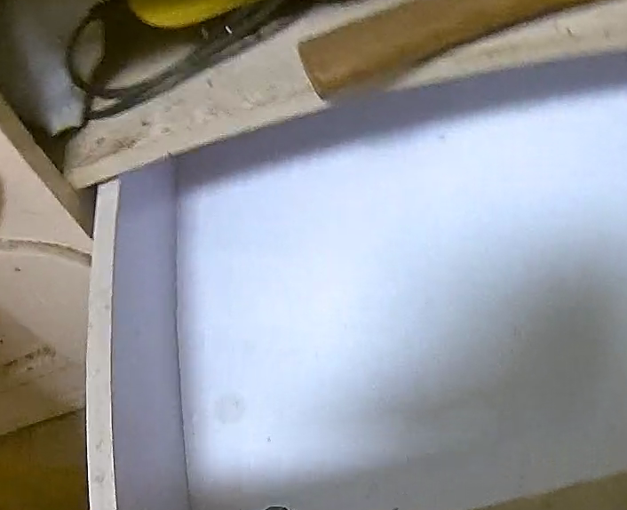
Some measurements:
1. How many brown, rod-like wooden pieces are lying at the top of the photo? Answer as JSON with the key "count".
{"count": 1}
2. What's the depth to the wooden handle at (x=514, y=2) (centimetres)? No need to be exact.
27
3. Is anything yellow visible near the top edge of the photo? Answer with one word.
Yes
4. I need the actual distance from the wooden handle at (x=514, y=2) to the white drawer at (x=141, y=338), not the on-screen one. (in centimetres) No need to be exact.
22
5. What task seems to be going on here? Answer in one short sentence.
A drawer seems to be being opened or closed.
